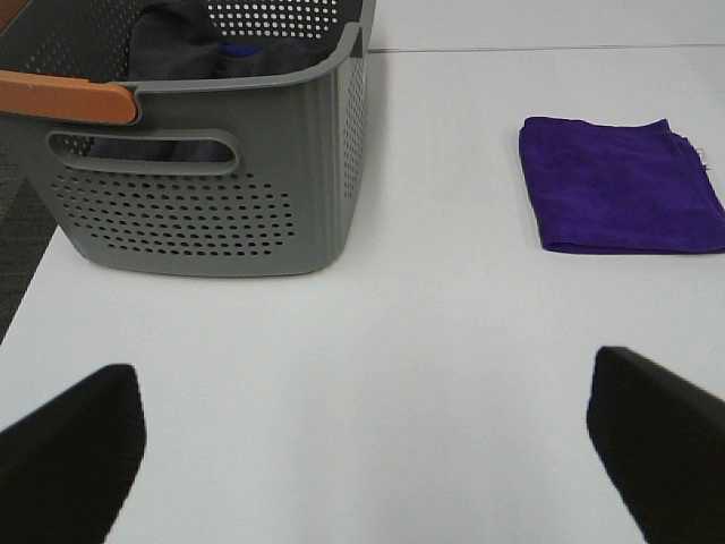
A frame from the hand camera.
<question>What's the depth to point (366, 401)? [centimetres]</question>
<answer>36.0</answer>
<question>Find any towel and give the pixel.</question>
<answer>(617, 187)</answer>
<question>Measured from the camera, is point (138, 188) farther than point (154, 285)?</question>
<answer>No</answer>
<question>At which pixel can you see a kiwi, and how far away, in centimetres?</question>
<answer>No kiwi visible</answer>
